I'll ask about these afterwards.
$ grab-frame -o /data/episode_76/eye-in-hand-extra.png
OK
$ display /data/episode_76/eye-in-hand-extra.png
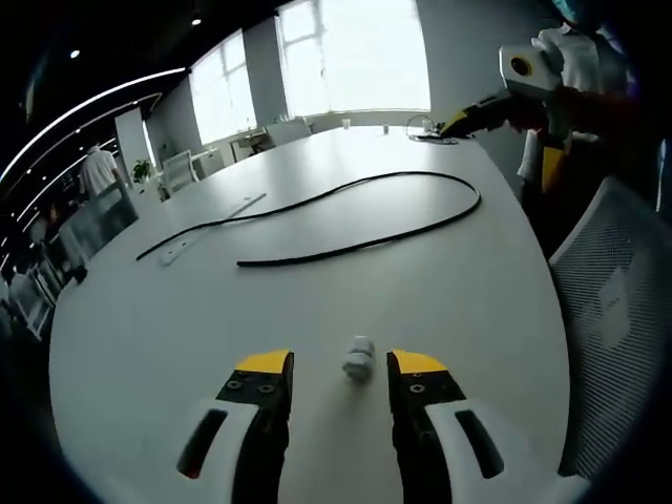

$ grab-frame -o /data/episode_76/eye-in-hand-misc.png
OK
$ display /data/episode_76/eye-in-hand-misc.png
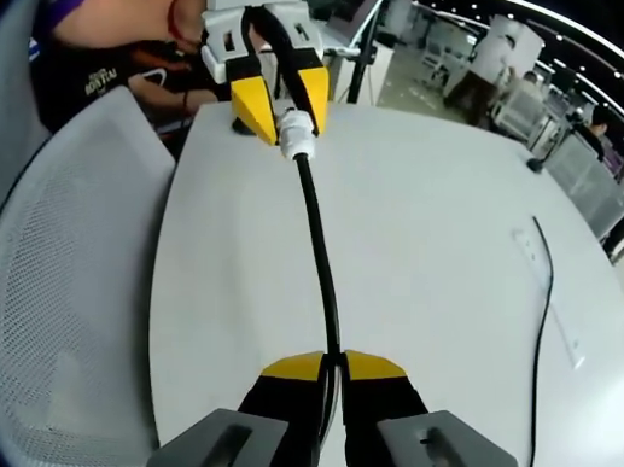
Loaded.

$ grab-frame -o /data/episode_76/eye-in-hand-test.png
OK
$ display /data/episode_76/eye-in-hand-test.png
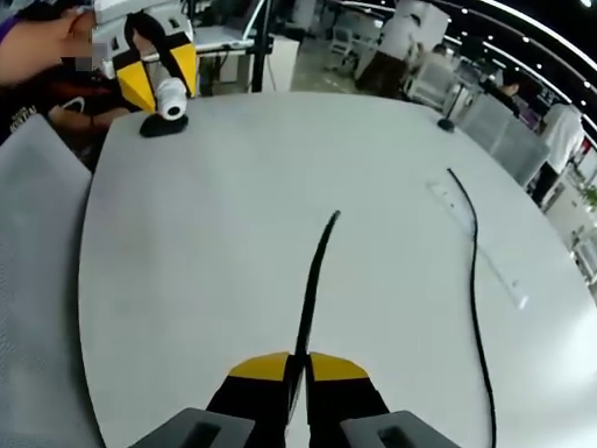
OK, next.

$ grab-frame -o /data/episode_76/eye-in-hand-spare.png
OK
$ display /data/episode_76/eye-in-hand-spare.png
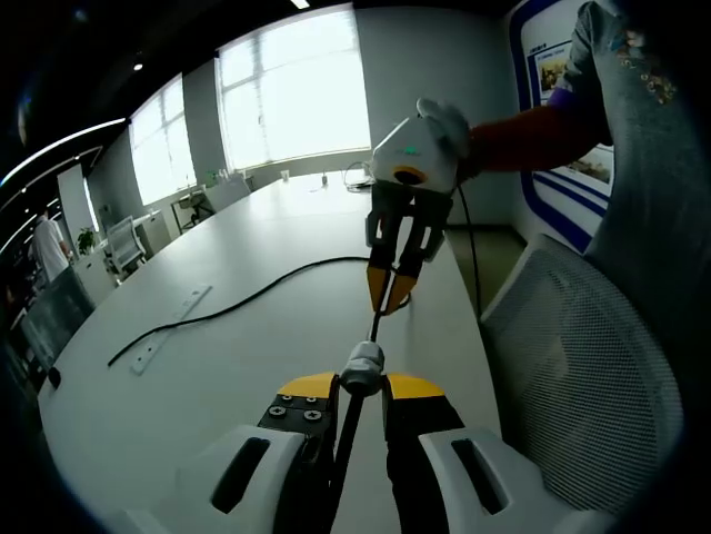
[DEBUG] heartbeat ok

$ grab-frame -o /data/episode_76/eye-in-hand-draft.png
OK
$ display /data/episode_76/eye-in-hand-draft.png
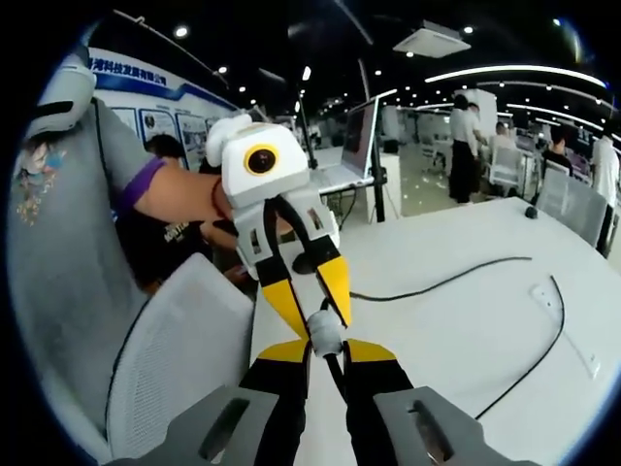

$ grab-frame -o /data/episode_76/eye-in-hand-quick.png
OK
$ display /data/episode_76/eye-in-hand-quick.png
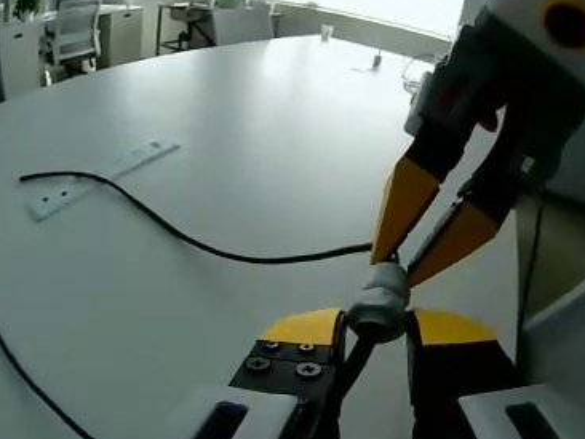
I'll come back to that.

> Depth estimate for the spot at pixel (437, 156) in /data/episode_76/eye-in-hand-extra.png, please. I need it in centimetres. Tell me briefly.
I'd say 67.0 centimeters.
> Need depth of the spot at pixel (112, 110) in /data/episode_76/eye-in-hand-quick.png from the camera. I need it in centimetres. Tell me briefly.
67.0 centimeters from the camera.
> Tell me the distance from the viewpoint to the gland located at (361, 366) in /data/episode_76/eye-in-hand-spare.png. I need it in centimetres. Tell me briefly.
It's 10.9 centimeters away.
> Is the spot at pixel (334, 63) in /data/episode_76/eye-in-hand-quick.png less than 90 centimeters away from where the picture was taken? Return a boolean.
False
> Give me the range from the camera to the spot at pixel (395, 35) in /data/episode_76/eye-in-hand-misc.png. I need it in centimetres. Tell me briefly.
Roughly 400.6 centimeters from the viewpoint.
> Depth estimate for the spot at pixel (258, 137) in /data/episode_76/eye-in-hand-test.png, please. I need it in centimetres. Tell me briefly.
Estimated at 43.3 centimeters.
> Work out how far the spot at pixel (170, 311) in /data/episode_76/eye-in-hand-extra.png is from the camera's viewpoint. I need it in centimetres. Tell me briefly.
About 22.4 centimeters from the camera.
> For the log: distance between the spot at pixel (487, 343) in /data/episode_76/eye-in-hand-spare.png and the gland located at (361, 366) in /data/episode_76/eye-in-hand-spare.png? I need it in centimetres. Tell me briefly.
Somewhere around 28.5 centimeters.
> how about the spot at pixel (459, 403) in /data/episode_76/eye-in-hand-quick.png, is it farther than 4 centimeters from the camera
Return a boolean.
True
